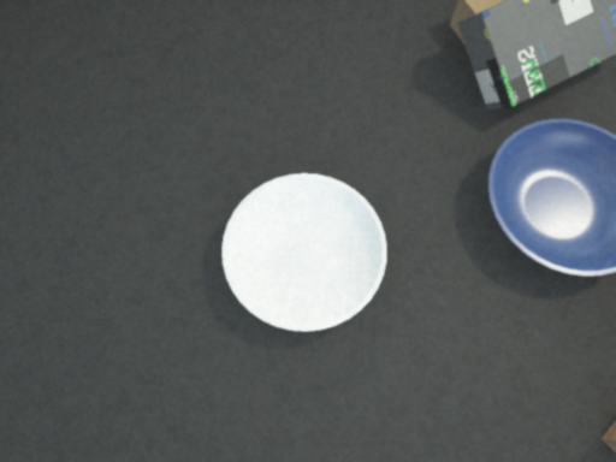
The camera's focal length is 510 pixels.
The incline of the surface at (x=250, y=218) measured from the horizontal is 47°.
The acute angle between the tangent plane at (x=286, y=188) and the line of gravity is 35°.
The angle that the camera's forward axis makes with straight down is 19°.
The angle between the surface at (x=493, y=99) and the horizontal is 90°.
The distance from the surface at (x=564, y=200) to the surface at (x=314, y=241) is 205 mm.
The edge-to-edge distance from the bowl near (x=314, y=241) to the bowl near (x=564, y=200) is 83 mm.
